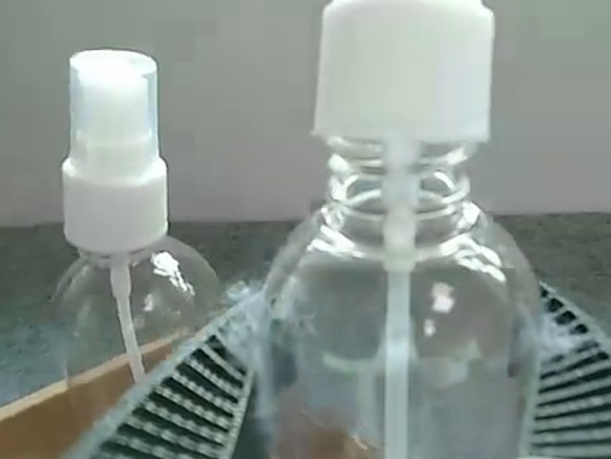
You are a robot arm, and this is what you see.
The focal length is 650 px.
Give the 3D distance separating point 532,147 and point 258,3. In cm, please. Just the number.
17.5

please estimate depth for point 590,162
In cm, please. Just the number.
36.5

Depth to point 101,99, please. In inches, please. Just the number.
5.2

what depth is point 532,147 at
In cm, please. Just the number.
36.6

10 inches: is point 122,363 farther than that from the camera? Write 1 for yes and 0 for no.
0

